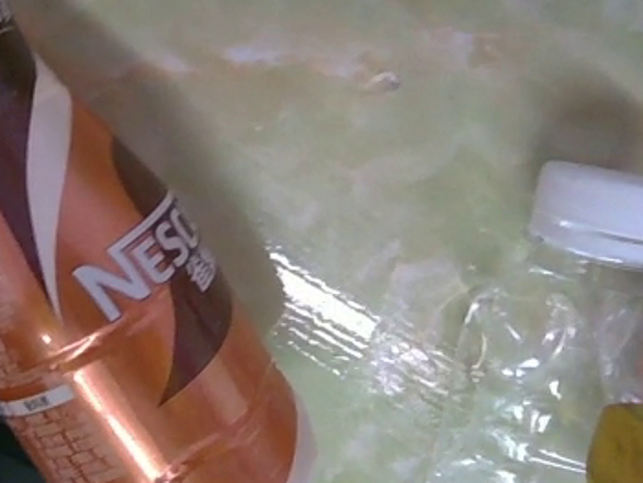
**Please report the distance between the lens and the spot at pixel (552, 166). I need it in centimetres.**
approximately 18.4 centimetres

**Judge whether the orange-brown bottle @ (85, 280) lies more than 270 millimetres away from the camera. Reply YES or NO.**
NO

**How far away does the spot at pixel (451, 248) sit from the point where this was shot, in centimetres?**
approximately 20.4 centimetres

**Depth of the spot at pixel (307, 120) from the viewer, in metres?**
approximately 0.182 metres

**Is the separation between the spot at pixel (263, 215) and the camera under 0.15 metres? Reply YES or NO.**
NO

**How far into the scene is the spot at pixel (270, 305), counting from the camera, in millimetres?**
approximately 203 millimetres

